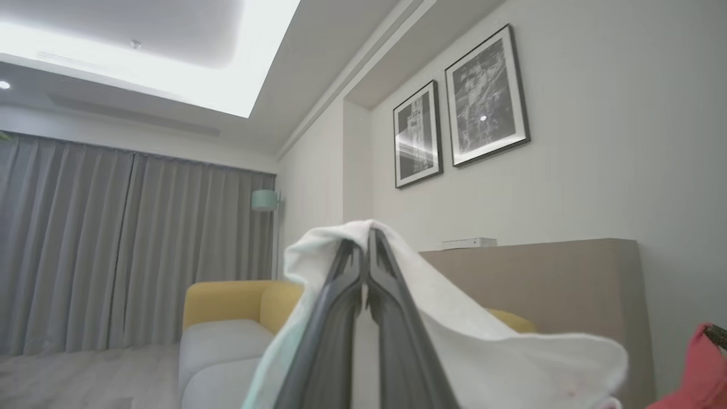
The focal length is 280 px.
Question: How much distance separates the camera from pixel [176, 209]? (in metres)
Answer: Somewhere near 3.153 m.

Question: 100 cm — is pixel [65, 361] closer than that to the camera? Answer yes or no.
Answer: no

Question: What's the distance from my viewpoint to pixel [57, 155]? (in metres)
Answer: About 2.631 m from the camera.

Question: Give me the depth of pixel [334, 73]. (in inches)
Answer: Its depth is about 86.6 in.

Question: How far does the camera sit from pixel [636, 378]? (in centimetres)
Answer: Approximately 68.2 cm.

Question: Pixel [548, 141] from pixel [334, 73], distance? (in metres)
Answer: Roughly 1.693 m in a straight line.

